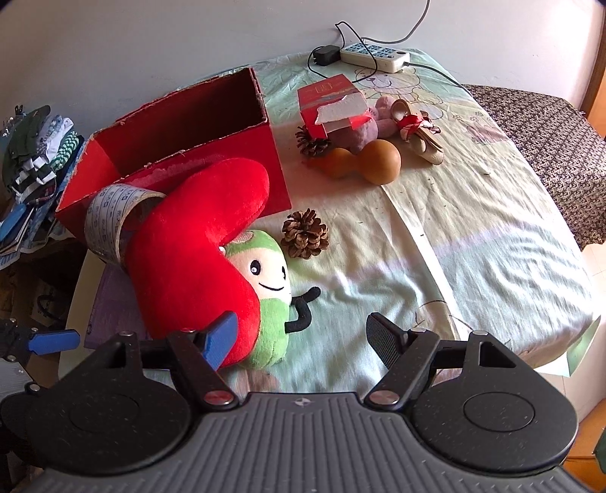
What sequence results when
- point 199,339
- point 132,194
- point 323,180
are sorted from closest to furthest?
point 199,339 < point 132,194 < point 323,180

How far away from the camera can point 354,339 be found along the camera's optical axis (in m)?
0.244

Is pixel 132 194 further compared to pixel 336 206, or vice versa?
pixel 336 206

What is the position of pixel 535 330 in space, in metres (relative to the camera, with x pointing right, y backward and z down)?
(0.240, -0.210, 0.087)

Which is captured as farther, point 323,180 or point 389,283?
point 323,180

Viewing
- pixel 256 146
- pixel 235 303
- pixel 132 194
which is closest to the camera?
pixel 235 303

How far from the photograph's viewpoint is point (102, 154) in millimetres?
352

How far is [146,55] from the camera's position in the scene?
20.88 inches

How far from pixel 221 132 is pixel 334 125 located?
0.661 ft

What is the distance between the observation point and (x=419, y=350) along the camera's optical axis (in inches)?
2.99

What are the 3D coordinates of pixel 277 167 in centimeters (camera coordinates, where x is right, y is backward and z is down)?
(-2.8, -28.0, -8.0)

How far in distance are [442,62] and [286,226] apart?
2.486 feet

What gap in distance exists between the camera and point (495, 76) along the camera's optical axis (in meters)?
0.645

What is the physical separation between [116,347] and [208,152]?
214 millimetres

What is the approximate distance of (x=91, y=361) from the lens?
0.194 ft

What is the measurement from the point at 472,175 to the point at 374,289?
0.220 m

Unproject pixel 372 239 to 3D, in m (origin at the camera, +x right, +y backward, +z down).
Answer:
(0.074, -0.299, -0.007)

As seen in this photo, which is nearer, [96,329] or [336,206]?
[96,329]

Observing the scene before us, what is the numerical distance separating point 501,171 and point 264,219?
0.343m

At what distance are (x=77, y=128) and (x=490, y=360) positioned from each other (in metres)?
1.070

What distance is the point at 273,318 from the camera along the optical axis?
0.218m

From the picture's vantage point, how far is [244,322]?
0.168 m

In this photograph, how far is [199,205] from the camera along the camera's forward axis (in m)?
0.204
